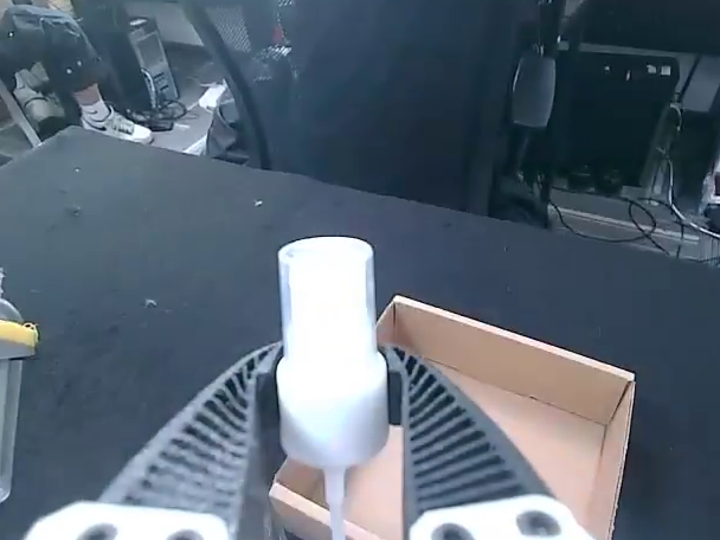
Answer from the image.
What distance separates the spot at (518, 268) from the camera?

0.430 m

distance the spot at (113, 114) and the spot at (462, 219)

1.977 m

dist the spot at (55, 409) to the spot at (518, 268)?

0.355 m

